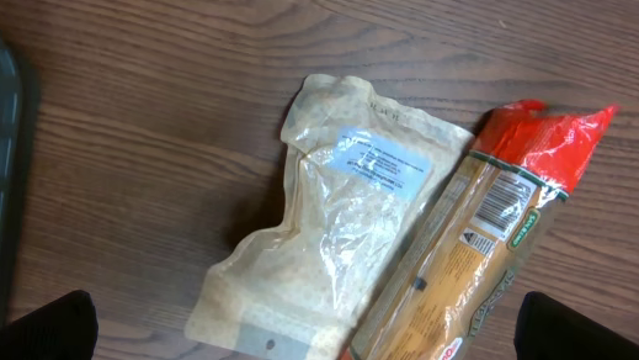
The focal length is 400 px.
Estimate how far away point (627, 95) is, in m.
0.321
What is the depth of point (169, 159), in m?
0.318
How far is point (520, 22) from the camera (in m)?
0.312
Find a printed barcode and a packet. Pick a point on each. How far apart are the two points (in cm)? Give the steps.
Printed barcode: at (501, 208), depth ≈ 27.1 cm
Packet: at (373, 152), depth ≈ 28.5 cm
Offset across the image ≈ 9.4 cm
Depth offset = 28.5 - 27.1 = 1.4 cm
Distance = √(offset across the image² + depth offset²) = √(9.4² + 1.4²) = 9.5 cm
